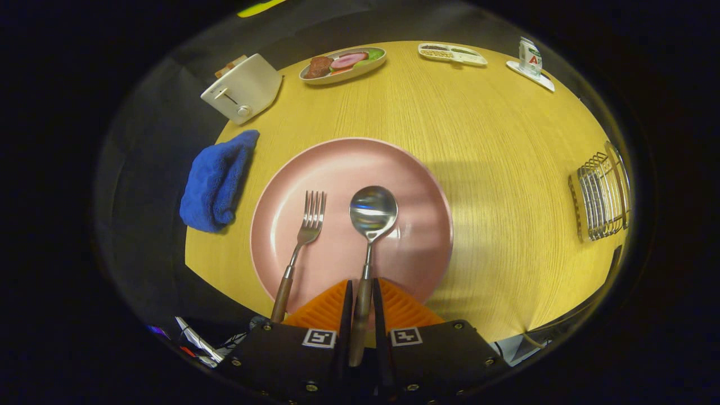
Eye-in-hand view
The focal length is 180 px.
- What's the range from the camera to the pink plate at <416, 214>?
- 6.1 inches
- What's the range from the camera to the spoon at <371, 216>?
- 6.3 inches
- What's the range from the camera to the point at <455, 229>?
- 6.0 inches
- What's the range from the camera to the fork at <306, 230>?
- 7.1 inches
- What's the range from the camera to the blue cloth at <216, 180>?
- 7.6 inches
